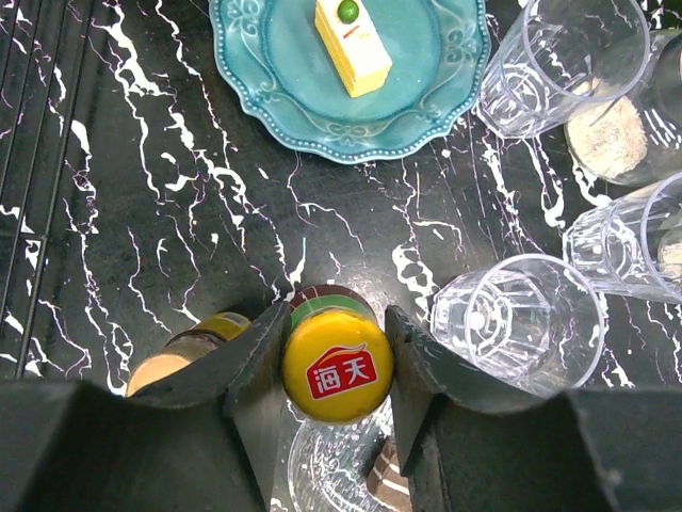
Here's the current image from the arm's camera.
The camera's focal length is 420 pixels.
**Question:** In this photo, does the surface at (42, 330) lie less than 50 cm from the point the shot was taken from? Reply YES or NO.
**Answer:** YES

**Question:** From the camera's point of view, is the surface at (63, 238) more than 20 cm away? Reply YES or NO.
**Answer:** YES

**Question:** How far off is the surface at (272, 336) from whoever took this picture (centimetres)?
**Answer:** 11.0 cm or so.

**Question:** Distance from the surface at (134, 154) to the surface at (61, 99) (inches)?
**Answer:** It's about 2.6 in.

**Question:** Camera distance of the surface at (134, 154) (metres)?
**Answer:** It's about 0.300 m away.

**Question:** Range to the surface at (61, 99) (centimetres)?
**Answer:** Around 29.7 cm.

